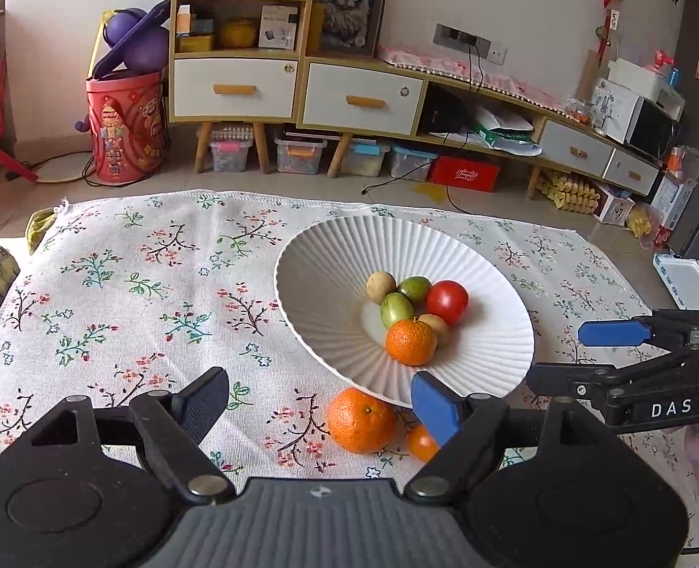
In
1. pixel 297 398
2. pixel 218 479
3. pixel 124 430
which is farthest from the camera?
pixel 297 398

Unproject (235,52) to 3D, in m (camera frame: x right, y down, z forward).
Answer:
(-0.307, -0.654, 0.883)

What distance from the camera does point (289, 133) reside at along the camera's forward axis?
113.2 cm

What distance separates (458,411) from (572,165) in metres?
1.643

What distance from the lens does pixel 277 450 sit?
20.5 cm

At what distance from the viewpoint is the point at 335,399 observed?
0.219 metres

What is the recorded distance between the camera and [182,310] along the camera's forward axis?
0.882 ft

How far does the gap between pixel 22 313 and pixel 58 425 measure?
237mm

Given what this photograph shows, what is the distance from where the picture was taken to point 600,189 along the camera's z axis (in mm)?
1490

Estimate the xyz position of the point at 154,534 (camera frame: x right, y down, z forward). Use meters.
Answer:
(-0.029, 0.038, 0.042)

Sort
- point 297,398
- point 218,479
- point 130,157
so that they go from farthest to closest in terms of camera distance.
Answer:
point 130,157
point 297,398
point 218,479

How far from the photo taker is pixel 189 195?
0.370 metres

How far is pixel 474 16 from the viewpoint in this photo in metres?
1.129

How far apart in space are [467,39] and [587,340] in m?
1.384

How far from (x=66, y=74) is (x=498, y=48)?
5.481 feet

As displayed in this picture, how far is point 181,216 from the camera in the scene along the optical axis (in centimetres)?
34.6

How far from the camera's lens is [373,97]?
3.440 feet

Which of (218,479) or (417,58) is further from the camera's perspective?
(417,58)

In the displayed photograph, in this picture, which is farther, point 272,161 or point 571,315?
point 272,161

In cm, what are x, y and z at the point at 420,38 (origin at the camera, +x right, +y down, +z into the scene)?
(27.9, -90.6, 116.7)

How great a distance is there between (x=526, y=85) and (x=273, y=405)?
1.487 metres

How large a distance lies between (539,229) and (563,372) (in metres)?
0.435
